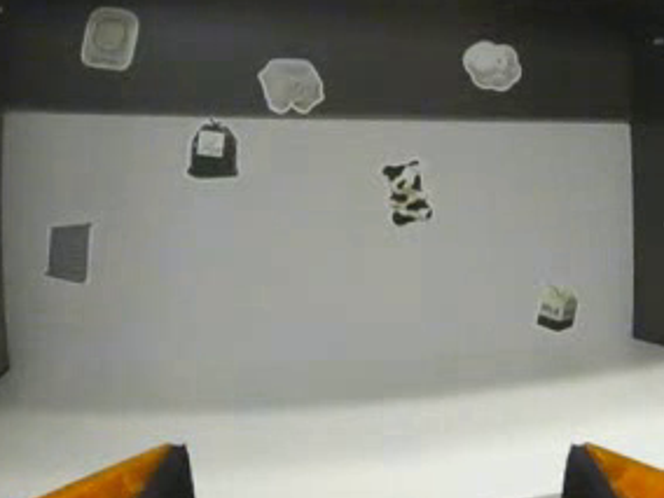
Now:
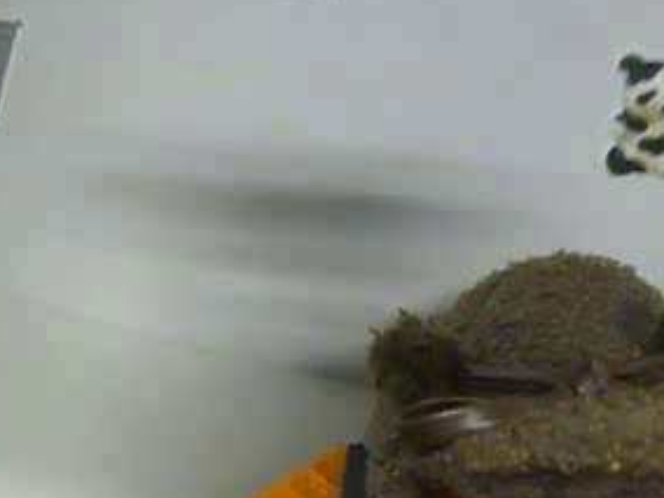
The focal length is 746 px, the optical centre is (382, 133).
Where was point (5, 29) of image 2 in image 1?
[83, 228]
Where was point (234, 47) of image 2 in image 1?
[199, 213]
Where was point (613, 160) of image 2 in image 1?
[396, 218]
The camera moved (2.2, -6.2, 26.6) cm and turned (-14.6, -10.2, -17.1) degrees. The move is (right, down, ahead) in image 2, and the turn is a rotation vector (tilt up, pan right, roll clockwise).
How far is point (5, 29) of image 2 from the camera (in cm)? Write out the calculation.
In image 1: (83, 228)
Lens distortion: too large to triangulate
Estimated depth ≈ 24.0 cm
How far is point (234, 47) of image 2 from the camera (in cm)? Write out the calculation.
In image 1: (199, 213)
Lens distortion: too large to triangulate
Estimated depth ≈ 24.8 cm
